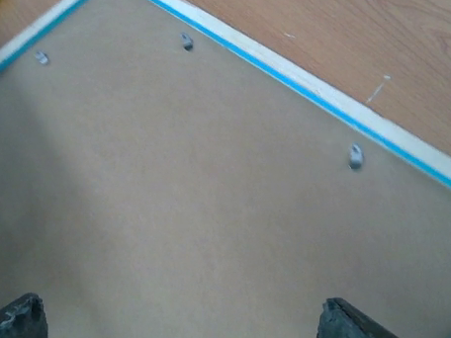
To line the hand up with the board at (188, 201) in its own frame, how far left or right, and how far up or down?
Right: 0.2 in and down: 3.1 in.
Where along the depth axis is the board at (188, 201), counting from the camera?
11.6 in.
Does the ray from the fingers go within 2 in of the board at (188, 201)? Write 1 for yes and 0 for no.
0
